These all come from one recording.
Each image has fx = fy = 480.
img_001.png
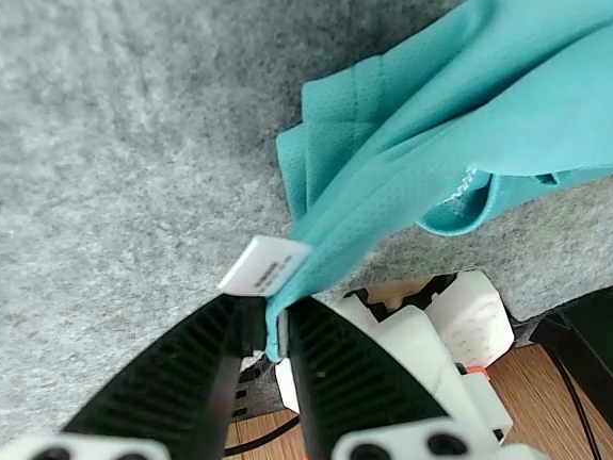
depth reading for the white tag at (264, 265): 11 centimeters
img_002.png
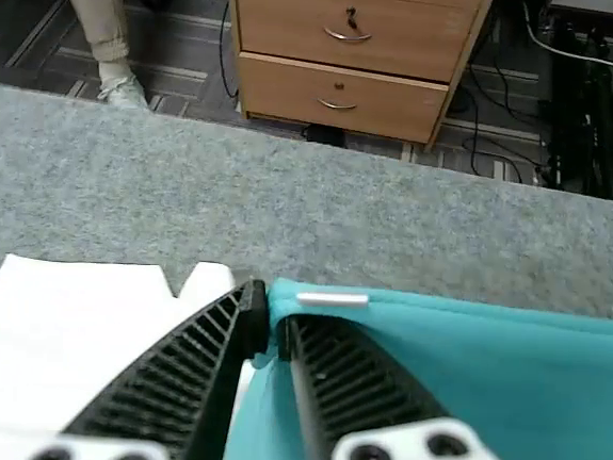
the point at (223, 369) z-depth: 10 centimeters
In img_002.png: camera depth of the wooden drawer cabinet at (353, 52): 112 centimeters
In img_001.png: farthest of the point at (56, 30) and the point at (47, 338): The point at (47, 338)
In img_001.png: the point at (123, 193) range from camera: 13 centimeters
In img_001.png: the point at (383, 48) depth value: 13 centimeters
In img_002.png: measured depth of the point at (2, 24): 163 centimeters
